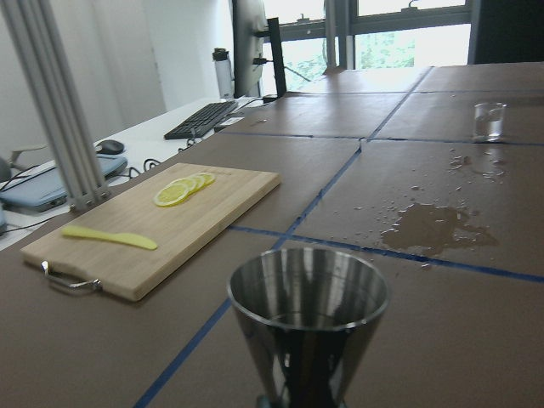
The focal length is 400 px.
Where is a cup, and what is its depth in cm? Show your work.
Location: (308, 333)
Edge pixels: (241, 328), (375, 328)
Size in pixels = 375 − 241 = 134 px
True size ≈ 6.0 cm
Distance from the camera = focal length × true size / size in pixels = 400 × 6.0 / 134 = 17.9 cm
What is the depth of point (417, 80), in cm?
125.7
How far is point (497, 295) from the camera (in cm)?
38.2
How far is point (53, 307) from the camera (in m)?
0.456
